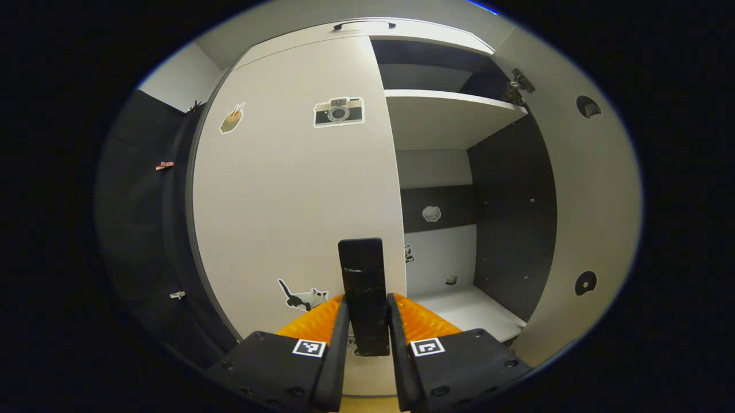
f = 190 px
- distance from camera to pixel <233, 104> in centimeters?
- 15.6 cm, roughly.
- In this photo, does pixel <279, 245> lie less than 7 cm from the point the shot was taken from? Reply YES or NO.
- NO
- Judging from the image, how far is pixel <261, 261> from pixel <240, 146> in centimeters?
- It's about 14.0 cm.
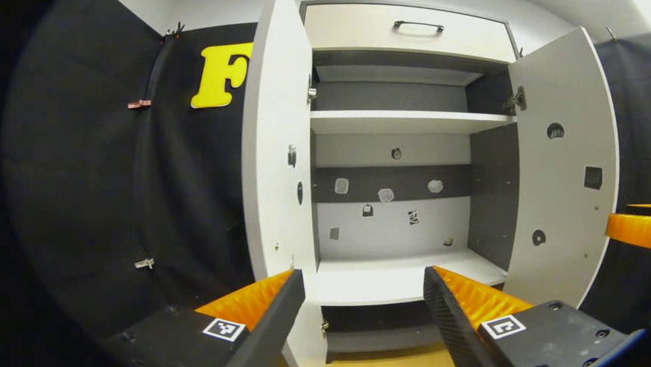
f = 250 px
- distance from camera to pixel <271, 35> in centimeters?
- 19.9 cm, roughly.
- In this photo, does pixel <376, 161> lie less than 200 cm from the point the shot was taken from? Reply YES or NO.
- YES
- Judging from the image, how far is pixel <372, 107> from pixel <271, 240> in centimeters?
- It's about 60.5 cm.
